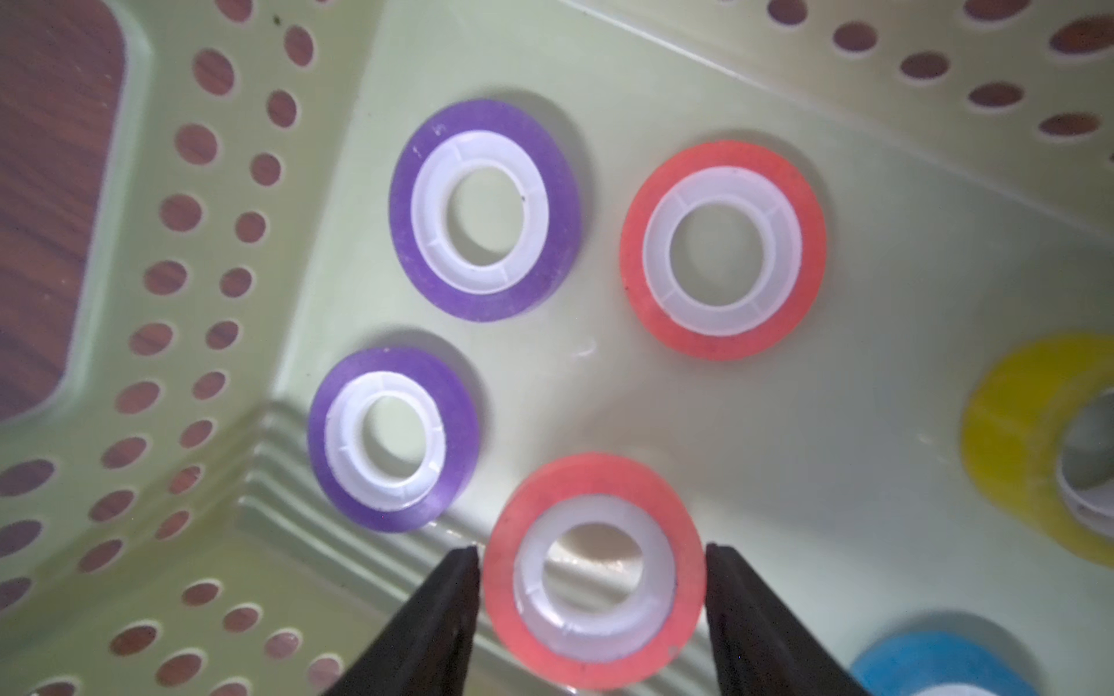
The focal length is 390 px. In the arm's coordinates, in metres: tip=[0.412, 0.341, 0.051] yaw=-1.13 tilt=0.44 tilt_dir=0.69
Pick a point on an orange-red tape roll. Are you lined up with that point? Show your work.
Orange-red tape roll: pixel (603, 476)
Going straight down, the gripper lands at: (600, 519)
Gap right in the picture ≈ 0.002 m
Gap up in the picture ≈ 0.023 m
Picture right, in the arm's axes = (cos(yaw), sin(yaw)) = (cos(-1.13), sin(-1.13)) = (0.427, -0.904)
Picture up, in the arm's axes = (-sin(yaw), cos(yaw)) = (0.904, 0.427)
Move = gap right × picture right + gap up × picture up = 0.002 × (0.427, -0.904) + 0.023 × (0.904, 0.427) = (0.022, 0.008) m
New position = tip + move = (0.412, 0.341) + (0.022, 0.008) = (0.434, 0.349) m
Distance to move = √(0.022² + 0.008²) = 0.023 m
Lined up (within 0.02 m)? 0.023 ≥ 0.02, so no
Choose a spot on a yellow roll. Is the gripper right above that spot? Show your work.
Yellow roll: pixel (1013, 421)
Going straight down, the gripper lands at: (600, 519)
Gap right in the picture ≈ 0.102 m
Gap up in the picture ≈ 0.035 m
Picture right, in the arm's axes = (cos(yaw), sin(yaw)) = (cos(-1.13), sin(-1.13)) = (0.427, -0.904)
Picture up, in the arm's axes = (-sin(yaw), cos(yaw)) = (0.904, 0.427)
Move = gap right × picture right + gap up × picture up = 0.102 × (0.427, -0.904) + 0.035 × (0.904, 0.427) = (0.075, -0.077) m
New position = tip + move = (0.412, 0.341) + (0.075, -0.077) = (0.487, 0.264) m
Distance to move = √(0.075² + (-0.077)²) = 0.107 m
Lined up (within 0.02 m)? 0.107 ≥ 0.02, so no
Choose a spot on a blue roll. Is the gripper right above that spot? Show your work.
Blue roll: pixel (929, 656)
Going straight down, the gripper lands at: (600, 519)
Gap right in the picture ≈ 0.095 m
Gap up in the picture ≈ -0.031 m
Picture right, in the arm's axes = (cos(yaw), sin(yaw)) = (cos(-1.13), sin(-1.13)) = (0.427, -0.904)
Picture up, in the arm's axes = (-sin(yaw), cos(yaw)) = (0.904, 0.427)
Move = gap right × picture right + gap up × picture up = 0.095 × (0.427, -0.904) + (-0.031) × (0.904, 0.427) = (0.013, -0.099) m
New position = tip + move = (0.412, 0.341) + (0.013, -0.099) = (0.425, 0.242) m
Distance to move = √(0.013² + (-0.099)²) = 0.100 m
Lined up (within 0.02 m)? 0.100 ≥ 0.02, so no
